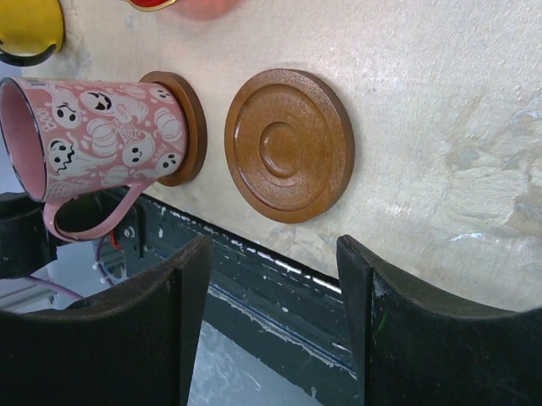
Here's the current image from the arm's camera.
In a top-bottom mirrored copy of this photo, which side shows the yellow mug near 30,23, left or right? -> left
Would shoving the pink mug near 80,137 rightward bring it closer to the middle of the picture? -> yes
Pulling the pink mug near 80,137 to centre it in the picture: is the trailing edge its left or right side? -> left
